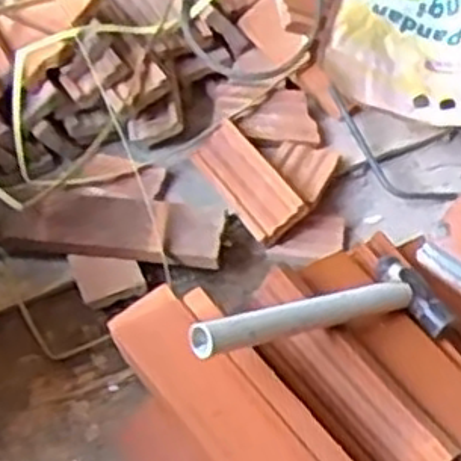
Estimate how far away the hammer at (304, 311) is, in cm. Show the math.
Opposite edges: (188, 331), (443, 305)
Real span across the view ≈ 21.0 cm
Span in pixels = √((443 − 188)² + (331 − 305)²) = 256 px
Focal length ≈ 940 px
Distance from the camera = focal length × real span ÷ span in pixels = 940 × 21.0 ÷ 256 = 77.1 cm
